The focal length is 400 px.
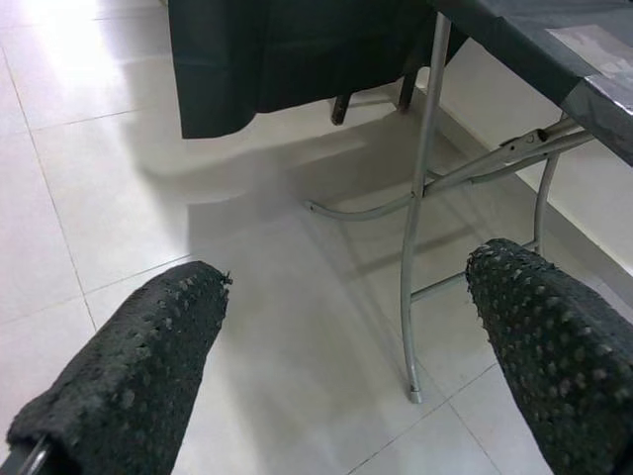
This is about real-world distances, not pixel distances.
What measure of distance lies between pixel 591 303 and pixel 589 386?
1.5 centimetres

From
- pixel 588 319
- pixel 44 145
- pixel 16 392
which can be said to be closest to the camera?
pixel 588 319

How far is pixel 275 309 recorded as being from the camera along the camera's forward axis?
0.852m

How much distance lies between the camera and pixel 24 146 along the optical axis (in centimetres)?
98.0

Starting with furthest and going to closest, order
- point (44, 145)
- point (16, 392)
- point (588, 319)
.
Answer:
point (44, 145) > point (16, 392) > point (588, 319)

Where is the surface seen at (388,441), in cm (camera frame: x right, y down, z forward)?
(12.1, 38.3, 74.8)

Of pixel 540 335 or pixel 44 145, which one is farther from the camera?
pixel 44 145

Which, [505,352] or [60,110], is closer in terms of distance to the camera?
[505,352]

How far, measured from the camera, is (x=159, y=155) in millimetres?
1043

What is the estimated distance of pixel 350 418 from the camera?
76.1 cm

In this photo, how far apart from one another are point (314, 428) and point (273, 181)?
1.994ft

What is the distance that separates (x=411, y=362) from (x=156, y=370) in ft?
2.624

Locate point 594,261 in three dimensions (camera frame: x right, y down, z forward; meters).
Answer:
(0.758, 0.072, 1.126)

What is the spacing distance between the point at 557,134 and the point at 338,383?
1.874 ft

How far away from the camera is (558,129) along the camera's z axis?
0.522 m

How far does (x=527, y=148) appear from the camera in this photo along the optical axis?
0.548m

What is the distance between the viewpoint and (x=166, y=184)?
0.989 meters

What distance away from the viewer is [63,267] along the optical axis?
32.27 inches

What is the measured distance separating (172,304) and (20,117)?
4.145 feet

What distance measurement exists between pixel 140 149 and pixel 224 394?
0.665 meters

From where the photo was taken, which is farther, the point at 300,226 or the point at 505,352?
the point at 300,226

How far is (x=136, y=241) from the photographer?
0.882m

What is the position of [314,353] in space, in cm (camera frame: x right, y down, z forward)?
(-1.8, 23.9, 81.7)
